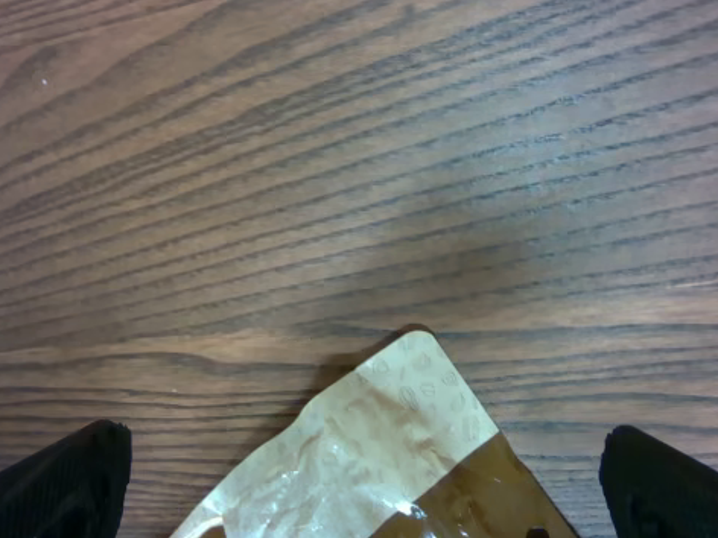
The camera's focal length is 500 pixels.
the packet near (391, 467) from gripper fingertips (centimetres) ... 7.3
